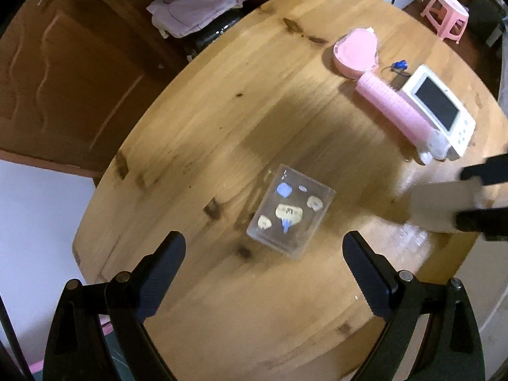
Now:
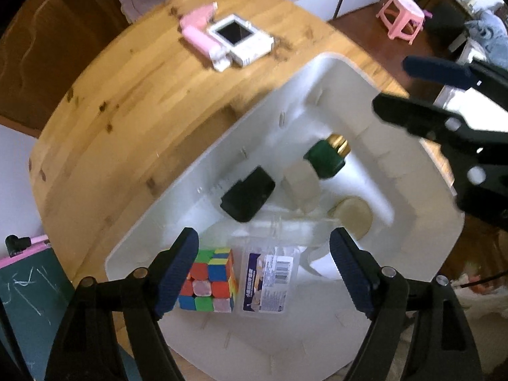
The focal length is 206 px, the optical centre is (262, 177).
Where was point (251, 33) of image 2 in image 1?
[458, 111]
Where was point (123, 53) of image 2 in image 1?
[220, 98]
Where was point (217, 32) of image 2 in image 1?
[416, 96]
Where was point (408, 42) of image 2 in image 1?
[456, 41]
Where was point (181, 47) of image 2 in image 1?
[352, 105]
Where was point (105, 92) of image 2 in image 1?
[209, 181]
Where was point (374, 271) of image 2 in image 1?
on the gripper
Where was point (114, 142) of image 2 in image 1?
[265, 280]
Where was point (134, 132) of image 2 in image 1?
[308, 267]
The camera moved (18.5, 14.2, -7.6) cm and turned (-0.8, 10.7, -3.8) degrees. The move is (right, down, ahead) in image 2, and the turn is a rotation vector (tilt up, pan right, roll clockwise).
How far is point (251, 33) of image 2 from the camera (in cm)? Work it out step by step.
Same point in image 1: (458, 111)
Lens distortion: too large to triangulate
Estimated depth ≈ 23.6 cm
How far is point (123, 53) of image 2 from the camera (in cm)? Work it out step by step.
Same point in image 1: (220, 98)
Lens distortion: too large to triangulate
Estimated depth ≈ 26.6 cm
